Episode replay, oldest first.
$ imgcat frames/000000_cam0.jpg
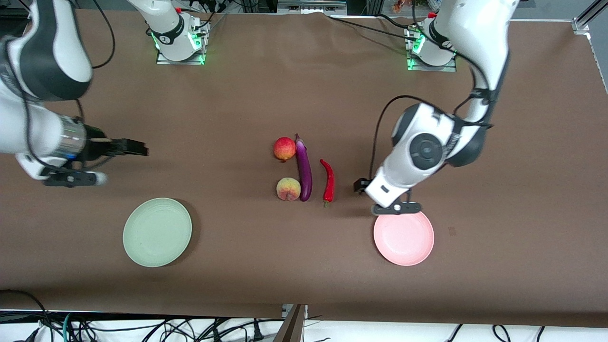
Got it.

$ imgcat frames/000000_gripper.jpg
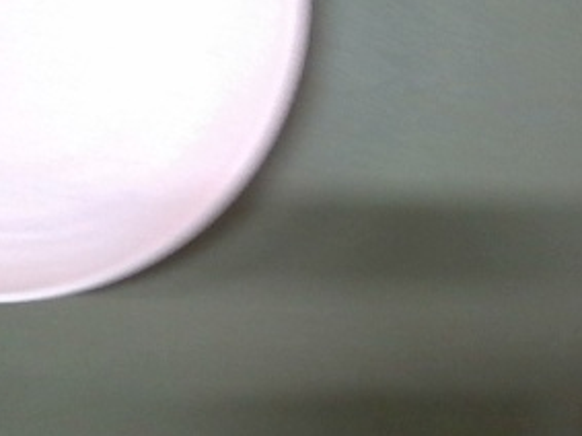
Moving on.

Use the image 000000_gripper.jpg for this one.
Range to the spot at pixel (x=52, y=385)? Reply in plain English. 0.298 m.
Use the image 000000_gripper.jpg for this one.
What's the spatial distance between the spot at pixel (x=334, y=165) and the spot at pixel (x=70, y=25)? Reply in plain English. approx 0.097 m
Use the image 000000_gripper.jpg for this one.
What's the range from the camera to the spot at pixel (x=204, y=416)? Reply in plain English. 0.295 m.
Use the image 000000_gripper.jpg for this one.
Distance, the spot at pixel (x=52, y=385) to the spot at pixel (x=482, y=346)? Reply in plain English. 0.153 m or so.
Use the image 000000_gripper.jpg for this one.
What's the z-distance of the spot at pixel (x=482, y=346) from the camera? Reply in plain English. Approximately 0.282 m.
